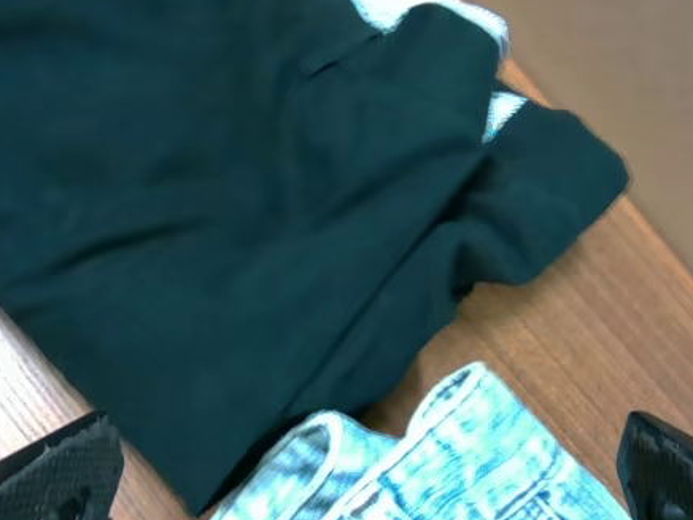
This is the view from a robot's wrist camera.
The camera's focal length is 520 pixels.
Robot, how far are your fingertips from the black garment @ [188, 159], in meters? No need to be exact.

The gap is 0.14 m.

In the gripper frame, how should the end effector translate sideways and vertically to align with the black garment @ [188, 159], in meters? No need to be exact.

Move 0.07 m to the left and 0.02 m up.

